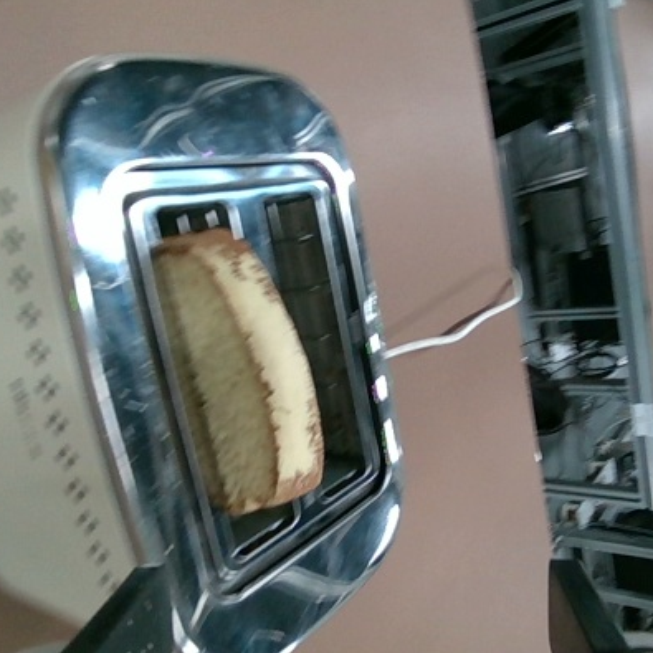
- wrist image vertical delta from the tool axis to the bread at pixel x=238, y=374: up 4.2cm
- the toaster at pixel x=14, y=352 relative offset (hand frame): left 12.9cm, up 4.7cm and forward 7.3cm
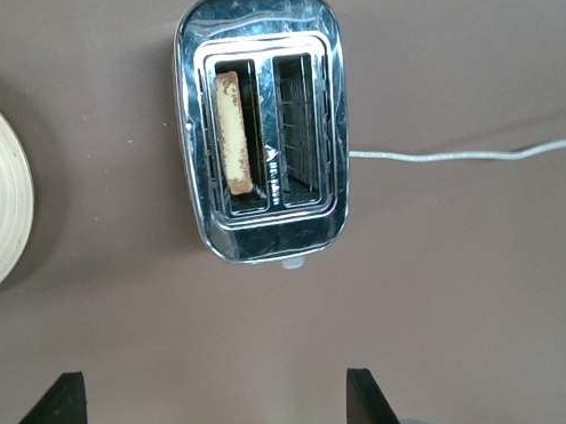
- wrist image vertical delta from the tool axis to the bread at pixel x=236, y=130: up 11.0cm
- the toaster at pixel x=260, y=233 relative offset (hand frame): right 2.7cm, up 1.3cm and forward 26.5cm
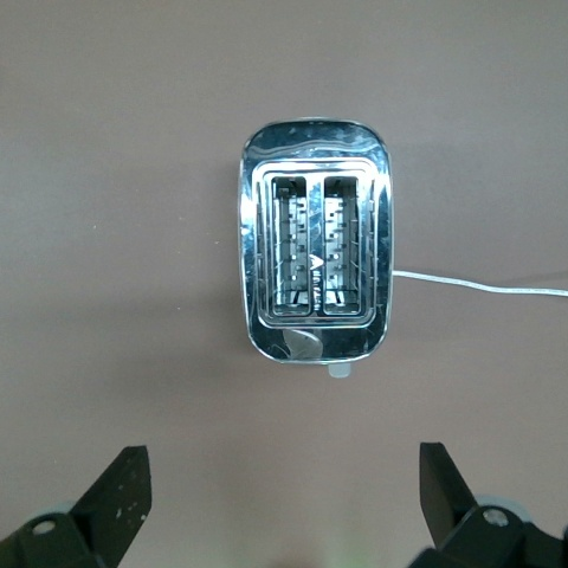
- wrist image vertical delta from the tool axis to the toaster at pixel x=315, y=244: up 6.6cm
